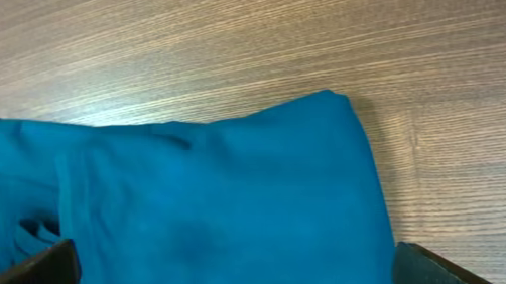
Compute the distance along the gripper's forward axis from the finger tips to the cloth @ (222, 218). Answer in a sentence. Answer: That'd be 15.6cm.
how far left-right is the cloth relative to the hand
Tell me briefly. Answer: Best guess: 1.9cm to the left.
